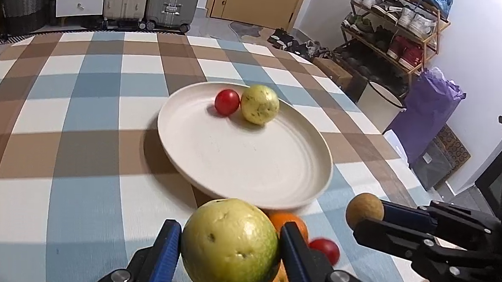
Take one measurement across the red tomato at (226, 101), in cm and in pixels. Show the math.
True span ≈ 3.4 cm
Endpoints: (217, 111), (236, 92)
Span in pixels = √((236 - 217)² + (111 - 92)²) = 27 px
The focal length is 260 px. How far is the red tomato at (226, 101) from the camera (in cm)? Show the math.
Depth = focal length · true span / span in pixels = 260 · 3.4 / 27 = 32.7 cm
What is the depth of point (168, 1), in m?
1.466
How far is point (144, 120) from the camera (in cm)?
28.2
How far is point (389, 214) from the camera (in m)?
0.161
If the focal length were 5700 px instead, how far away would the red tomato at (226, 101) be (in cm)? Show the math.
Depth = focal length · true span / span in pixels = 5700 · 3.4 / 27 = 717.8 cm
